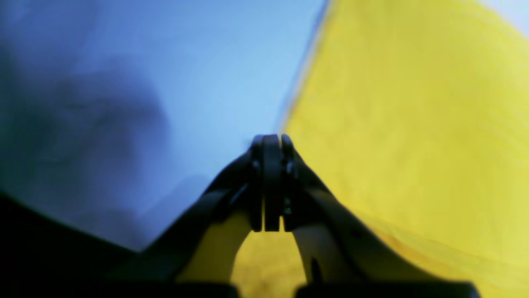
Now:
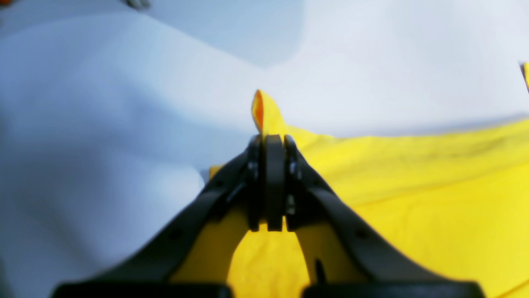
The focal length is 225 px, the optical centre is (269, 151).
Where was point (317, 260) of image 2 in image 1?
on the gripper
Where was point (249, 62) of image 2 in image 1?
out of view
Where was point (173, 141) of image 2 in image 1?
[301, 20]
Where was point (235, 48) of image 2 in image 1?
out of view
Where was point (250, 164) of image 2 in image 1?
on the gripper
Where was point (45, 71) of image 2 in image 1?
out of view
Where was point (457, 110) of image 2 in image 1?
out of view
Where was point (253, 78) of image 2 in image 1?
out of view
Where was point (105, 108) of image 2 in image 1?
out of view
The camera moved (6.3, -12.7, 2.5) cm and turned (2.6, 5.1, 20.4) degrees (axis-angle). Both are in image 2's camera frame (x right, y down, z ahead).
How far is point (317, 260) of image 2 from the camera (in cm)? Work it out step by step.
Same point in image 1: it moves with the camera, so can't triangulate
Depth: about 7.9 cm
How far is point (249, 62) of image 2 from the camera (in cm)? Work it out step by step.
Same point in image 1: out of view, so can't triangulate
Depth: about 26.0 cm
